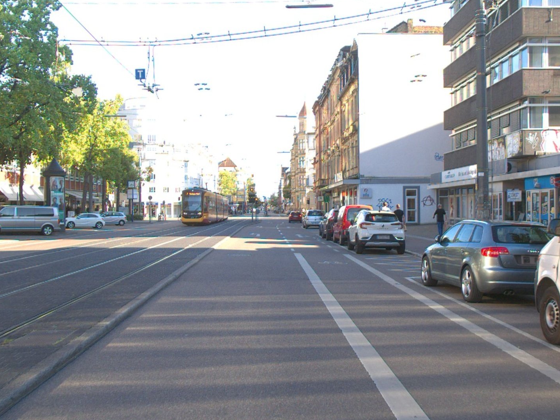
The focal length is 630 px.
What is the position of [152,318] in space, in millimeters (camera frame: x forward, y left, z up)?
(9046, 1814, -1466)

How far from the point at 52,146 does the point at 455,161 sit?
34936 mm

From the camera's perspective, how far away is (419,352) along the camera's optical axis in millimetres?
7019

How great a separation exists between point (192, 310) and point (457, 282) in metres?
5.20

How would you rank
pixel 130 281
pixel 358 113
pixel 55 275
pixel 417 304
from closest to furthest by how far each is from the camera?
pixel 417 304
pixel 130 281
pixel 55 275
pixel 358 113

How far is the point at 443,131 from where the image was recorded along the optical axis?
54239 mm

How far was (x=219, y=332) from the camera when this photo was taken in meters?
7.96

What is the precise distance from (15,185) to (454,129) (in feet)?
144

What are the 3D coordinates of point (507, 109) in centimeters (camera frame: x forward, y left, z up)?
(3571, -1282, 543)

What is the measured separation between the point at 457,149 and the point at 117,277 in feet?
118

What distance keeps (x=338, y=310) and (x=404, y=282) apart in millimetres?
4781

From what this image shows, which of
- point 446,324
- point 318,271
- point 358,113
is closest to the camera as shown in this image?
point 446,324

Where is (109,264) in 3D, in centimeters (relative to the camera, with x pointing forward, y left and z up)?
(1746, 467, -143)

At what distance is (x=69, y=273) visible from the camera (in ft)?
49.0

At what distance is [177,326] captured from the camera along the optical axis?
832cm

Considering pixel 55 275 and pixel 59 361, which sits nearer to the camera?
pixel 59 361

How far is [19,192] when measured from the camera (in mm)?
65080

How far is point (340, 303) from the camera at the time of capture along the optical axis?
1071cm

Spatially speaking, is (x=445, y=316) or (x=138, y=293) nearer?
(x=445, y=316)

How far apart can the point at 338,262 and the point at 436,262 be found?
20.9 ft

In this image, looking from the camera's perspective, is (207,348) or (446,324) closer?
(207,348)

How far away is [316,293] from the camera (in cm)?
1177

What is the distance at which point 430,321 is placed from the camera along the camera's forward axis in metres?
9.05
